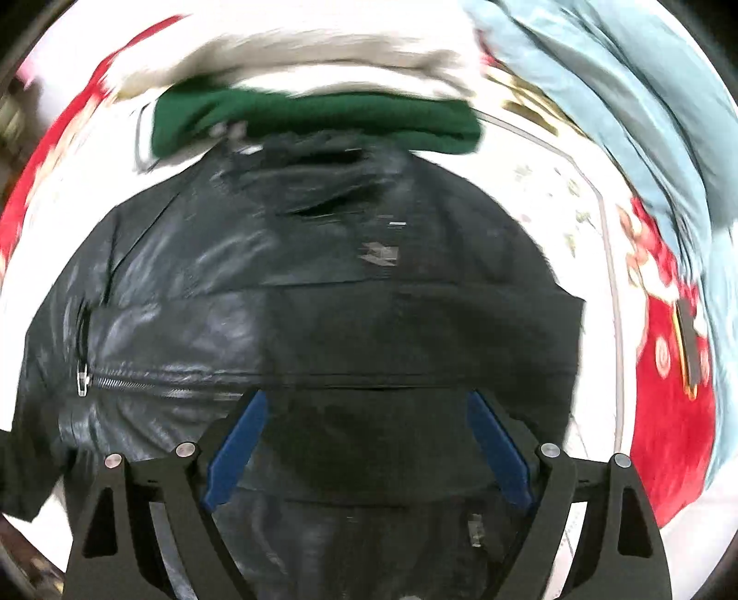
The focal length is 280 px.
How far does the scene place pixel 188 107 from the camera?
0.18 metres

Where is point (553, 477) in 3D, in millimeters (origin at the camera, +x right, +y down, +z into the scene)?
(51, 44, 55)

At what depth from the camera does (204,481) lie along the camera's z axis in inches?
2.27

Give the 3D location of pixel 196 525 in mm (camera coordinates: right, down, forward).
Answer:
(-38, 47, 41)

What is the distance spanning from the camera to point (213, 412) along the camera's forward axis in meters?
0.16

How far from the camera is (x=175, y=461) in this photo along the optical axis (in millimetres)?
60

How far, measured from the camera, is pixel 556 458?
62 millimetres

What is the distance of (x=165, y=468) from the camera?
5.7 cm

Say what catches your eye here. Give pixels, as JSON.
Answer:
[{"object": "black leather jacket", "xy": [323, 286]}, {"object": "green garment", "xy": [318, 120]}]

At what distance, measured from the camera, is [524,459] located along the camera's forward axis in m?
0.07

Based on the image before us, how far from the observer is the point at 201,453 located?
0.07m
